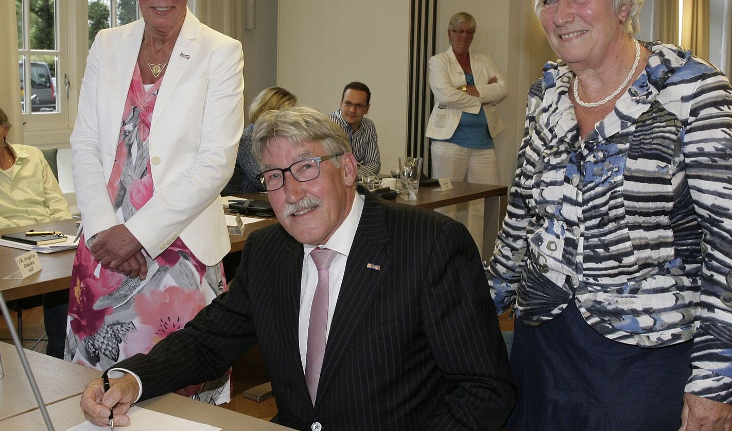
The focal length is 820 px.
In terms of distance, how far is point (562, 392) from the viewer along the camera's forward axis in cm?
170

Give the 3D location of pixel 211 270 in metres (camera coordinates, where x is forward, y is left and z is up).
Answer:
(2.32, 0.44, -0.15)

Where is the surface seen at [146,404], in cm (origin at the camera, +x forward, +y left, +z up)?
(163, 43, -37)

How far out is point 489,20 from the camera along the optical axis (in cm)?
708

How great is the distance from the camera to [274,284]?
181 centimetres

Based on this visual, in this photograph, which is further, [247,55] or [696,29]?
[696,29]

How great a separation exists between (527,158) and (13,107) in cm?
472

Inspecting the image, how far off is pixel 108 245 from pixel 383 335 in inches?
32.2

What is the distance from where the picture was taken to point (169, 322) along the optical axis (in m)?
2.20

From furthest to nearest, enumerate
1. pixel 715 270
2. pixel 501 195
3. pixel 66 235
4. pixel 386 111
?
pixel 386 111
pixel 501 195
pixel 66 235
pixel 715 270

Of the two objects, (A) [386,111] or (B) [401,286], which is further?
(A) [386,111]

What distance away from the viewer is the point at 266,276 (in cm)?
183

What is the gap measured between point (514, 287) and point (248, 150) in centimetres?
321

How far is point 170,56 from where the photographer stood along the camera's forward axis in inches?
88.1

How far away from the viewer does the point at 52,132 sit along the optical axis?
6282mm

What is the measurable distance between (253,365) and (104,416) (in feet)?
9.23

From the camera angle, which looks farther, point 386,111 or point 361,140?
point 386,111

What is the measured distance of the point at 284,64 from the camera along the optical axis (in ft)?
24.8

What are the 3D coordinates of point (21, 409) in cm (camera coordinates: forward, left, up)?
(158, 66, -37)

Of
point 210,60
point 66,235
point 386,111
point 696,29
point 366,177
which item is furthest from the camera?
point 696,29

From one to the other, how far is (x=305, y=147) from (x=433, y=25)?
5.70 m

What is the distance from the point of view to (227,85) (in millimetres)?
2254

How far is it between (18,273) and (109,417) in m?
1.39
